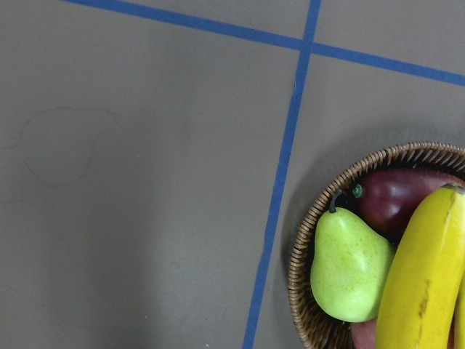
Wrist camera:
After mirroring the image horizontally, which of the two has the larger x coordinate, the green pear or the banana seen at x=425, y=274? -> the green pear
If the picture were rotated 90 degrees to the right, would the banana sit below or above the green pear? -> below
